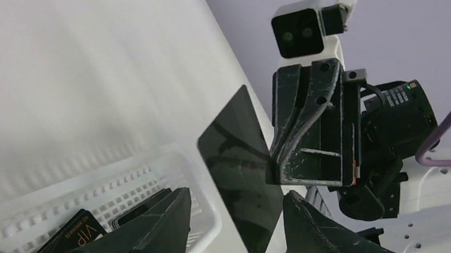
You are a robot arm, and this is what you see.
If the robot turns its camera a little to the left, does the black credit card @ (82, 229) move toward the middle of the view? yes
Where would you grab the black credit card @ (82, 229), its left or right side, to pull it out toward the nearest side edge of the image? left
